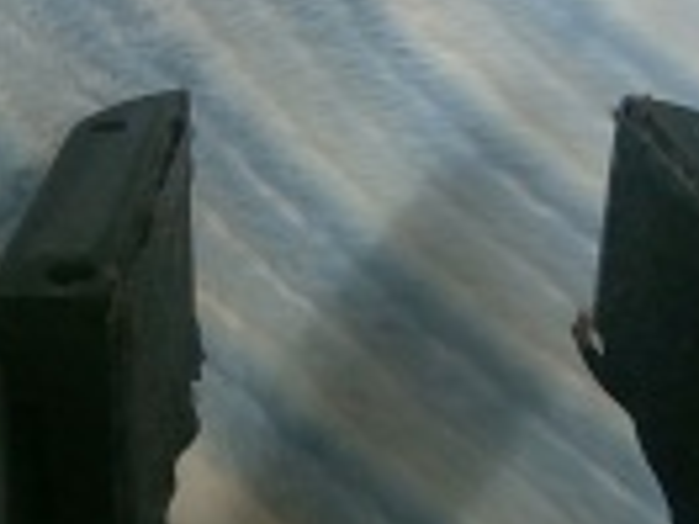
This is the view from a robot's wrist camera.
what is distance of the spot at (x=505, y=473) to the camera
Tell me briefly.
Maybe 4.7 inches.
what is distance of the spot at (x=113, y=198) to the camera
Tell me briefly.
Maybe 3.2 inches.
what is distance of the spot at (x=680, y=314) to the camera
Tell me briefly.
Maybe 3.4 inches.
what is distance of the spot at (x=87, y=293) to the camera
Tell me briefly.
Maybe 2.8 inches.
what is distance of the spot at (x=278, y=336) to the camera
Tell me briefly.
Maybe 4.6 inches.
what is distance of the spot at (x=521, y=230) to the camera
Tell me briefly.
Maybe 4.5 inches.
